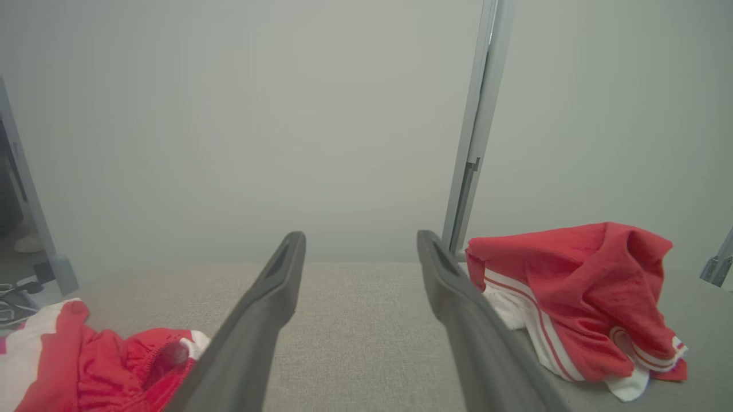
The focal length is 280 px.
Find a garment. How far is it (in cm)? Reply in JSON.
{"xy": [568, 281], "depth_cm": 25.2}
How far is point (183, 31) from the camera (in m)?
0.508
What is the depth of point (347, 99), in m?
0.599
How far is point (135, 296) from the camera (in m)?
0.343
